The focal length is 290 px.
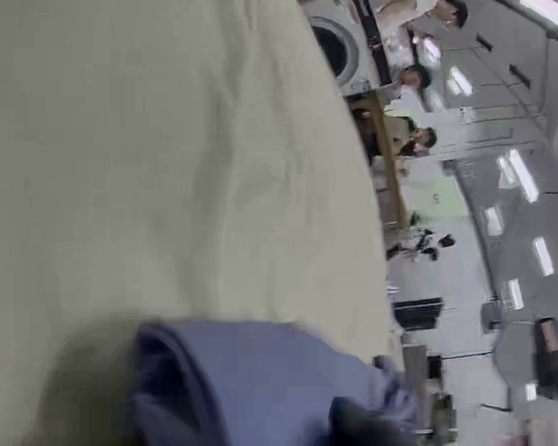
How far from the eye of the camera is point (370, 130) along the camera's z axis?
8.023 feet

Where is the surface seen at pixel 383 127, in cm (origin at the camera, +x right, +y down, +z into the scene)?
(63.7, -60.8, 166.6)

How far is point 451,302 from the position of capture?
5.226 m

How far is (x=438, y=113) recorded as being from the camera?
6.295 metres

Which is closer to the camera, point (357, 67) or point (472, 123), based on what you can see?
point (357, 67)

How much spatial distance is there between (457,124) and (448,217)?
9.006ft

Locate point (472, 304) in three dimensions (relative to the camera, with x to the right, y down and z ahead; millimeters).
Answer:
(4156, 1566, 5062)

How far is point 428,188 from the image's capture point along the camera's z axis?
5351mm

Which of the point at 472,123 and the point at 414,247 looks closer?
the point at 414,247

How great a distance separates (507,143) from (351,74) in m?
7.133

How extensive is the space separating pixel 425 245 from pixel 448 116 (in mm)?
4169

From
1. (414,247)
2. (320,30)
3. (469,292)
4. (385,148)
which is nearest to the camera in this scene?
(320,30)

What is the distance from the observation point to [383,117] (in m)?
1.618

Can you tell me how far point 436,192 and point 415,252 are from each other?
1.933 metres

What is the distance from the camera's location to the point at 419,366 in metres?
3.144

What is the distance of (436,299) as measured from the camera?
5094mm

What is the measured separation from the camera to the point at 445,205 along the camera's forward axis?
5.023 meters
